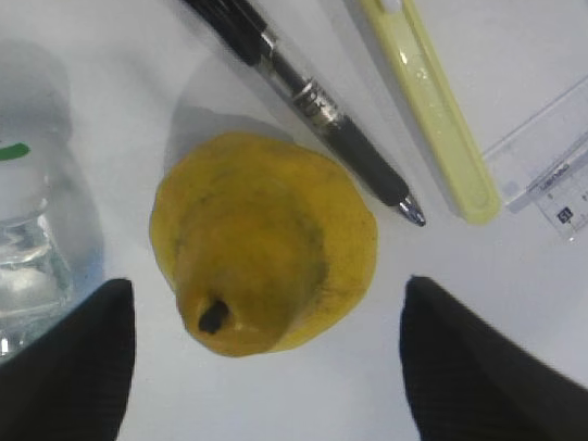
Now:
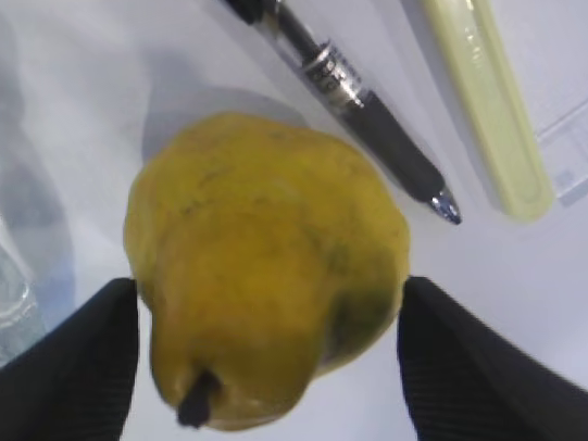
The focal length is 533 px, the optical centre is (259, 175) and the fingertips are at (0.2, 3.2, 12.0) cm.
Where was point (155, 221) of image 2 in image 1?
[178, 207]
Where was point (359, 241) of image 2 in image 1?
[334, 224]
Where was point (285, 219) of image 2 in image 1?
[277, 205]
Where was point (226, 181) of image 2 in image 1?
[232, 179]
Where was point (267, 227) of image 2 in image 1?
[263, 210]
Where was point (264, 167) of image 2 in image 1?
[261, 169]
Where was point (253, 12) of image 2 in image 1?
[253, 57]
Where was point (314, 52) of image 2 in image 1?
[300, 86]
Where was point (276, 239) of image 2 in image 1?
[270, 218]
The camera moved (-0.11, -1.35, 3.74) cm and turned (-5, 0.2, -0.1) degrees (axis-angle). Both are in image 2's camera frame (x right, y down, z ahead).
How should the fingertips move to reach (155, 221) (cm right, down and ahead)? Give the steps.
Same point in image 1: (178, 207)
Lens distortion: small
With the camera's turn undone = (178, 207) rotated by (5, -0.2, 0.1) degrees = (176, 160)
Disparity in y = 160 - 221 = -61 px
Pixels from centre = 160 - 175 = -15 px
Depth = (focal length * move down - pixels from centre * move ahead) / disparity = (533 * (-1.35) - (-15) * 3.74) / (-61) = (-719.55 - (-56.1)) / (-61) = -663.45 / (-61) = 10.9 cm
Right of the camera = (x - centre x) * depth / focal length = (155 - 259) * 10.9 / 533 = -2.1 cm
Down from the camera = (y - centre y) * depth / focal length = (221 - 175) * 10.9 / 533 = 0.9 cm
Offset = (right, down, depth) - fingertips = (-2.1, 0.9, 10.9) - (0.2, 3.2, 12.0) = (-2.3, -2.3, -1.1) cm
Would closing now pinch that exact spot? no
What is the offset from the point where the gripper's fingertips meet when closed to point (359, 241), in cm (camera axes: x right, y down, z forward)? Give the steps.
Same point in image 1: (334, 224)
Lens distortion: small
With the camera's turn undone = (334, 224) rotated by (5, -0.2, 0.1) degrees = (332, 177)
Disparity in y = 177 - 241 = -64 px
Pixels from centre = 177 - 175 = 2 px
Depth = (focal length * move down - pixels from centre * move ahead) / disparity = (533 * (-1.35) - 2 * 3.74) / (-64) = (-719.55 - 7.48) / (-64) = -727.03 / (-64) = 11.4 cm
Right of the camera = (x - centre x) * depth / focal length = (359 - 259) * 11.4 / 533 = 2.1 cm
Down from the camera = (y - centre y) * depth / focal length = (241 - 175) * 11.4 / 533 = 1.4 cm
Offset = (right, down, depth) - fingertips = (2.1, 1.4, 11.4) - (0.2, 3.2, 12.0) = (1.9, -1.8, -0.6) cm
Would closing now pinch that exact spot? no
